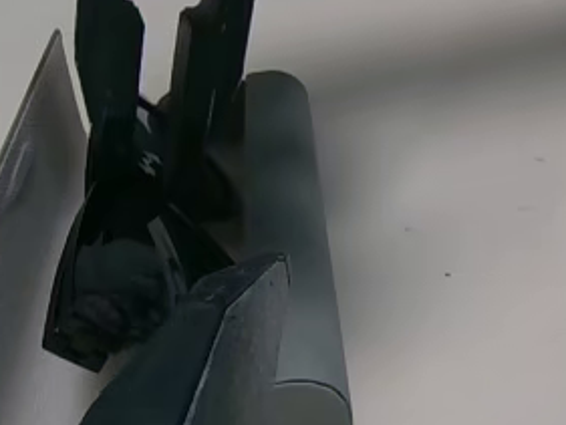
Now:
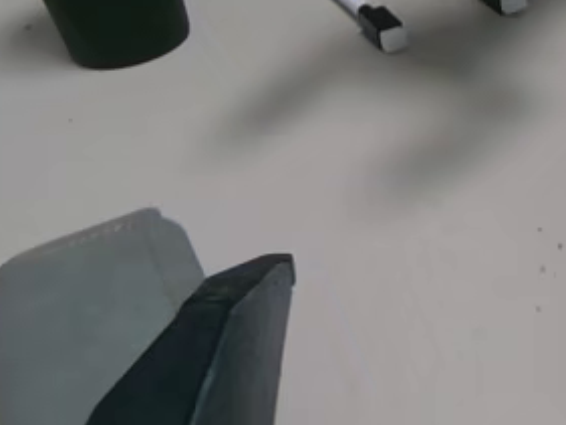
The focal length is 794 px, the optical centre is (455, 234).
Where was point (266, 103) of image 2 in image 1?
[409, 16]
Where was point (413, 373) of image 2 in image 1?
[457, 235]
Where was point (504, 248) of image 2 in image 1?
out of view
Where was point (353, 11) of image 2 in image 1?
out of view
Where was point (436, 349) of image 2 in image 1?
[482, 222]
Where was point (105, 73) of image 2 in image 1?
out of view
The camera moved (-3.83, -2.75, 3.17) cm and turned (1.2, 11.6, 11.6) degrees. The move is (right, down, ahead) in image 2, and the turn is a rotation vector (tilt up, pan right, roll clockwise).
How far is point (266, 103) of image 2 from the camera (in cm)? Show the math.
Match in image 1: (409, 16)
Lens distortion: small
With the camera's turn undone = (409, 16) rotated by (-1.2, -11.6, -11.6) degrees = (202, 56)
Shift in x = 202 - 266 = -64 px
Pixels from centre = 202 - 455 = -253 px
Depth = (focal length · move right - pixels from centre · move ahead) / shift = (794 · (-3.83) - (-253) · 3.17) / (-64) = (-3041.02 - (-802.01)) / (-64) = -2239.01 / (-64) = 35.0 cm
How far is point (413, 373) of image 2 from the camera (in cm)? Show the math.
Match in image 1: (457, 235)
Lens distortion: small
With the camera's turn undone = (457, 235) rotated by (-1.2, -11.6, -11.6) degrees = (297, 268)
Shift in x = 297 - 413 = -116 px
Pixels from centre = 297 - 455 = -158 px
Depth = (focal length · move right - pixels from centre · move ahead) / shift = (794 · (-3.83) - (-158) · 3.17) / (-116) = (-3041.02 - (-500.86)) / (-116) = -2540.16 / (-116) = 21.9 cm
